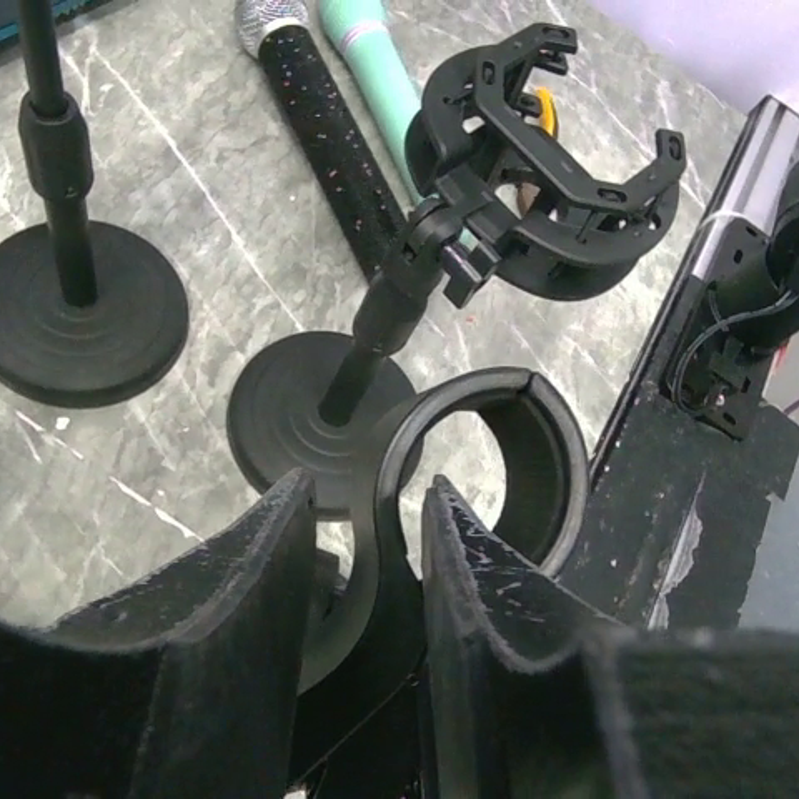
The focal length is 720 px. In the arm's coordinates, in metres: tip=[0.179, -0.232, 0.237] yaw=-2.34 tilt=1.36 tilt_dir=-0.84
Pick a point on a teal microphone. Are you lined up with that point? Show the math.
Teal microphone: pixel (367, 54)
Spot straight below the gripper: (368, 488)
Error right in the image ≈ 0.040 m
Error up in the image ≈ 0.388 m
Image right, in the arm's axes = (cos(yaw), sin(yaw)) = (cos(-2.34), sin(-2.34)) = (-0.696, -0.718)
Image up, in the arm's axes = (-sin(yaw), cos(yaw)) = (0.718, -0.696)
Move = error right × image right + error up × image up = 0.040 × (-0.696, -0.718) + 0.388 × (0.718, -0.696) = (0.251, -0.299) m
Goal = tip + move = (0.179, -0.232) + (0.251, -0.299) = (0.430, -0.531) m
Distance to move = √(0.251² + (-0.299)²) = 0.390 m
Lined up (within 0.02 m)? 0.390 ≥ 0.02, so no
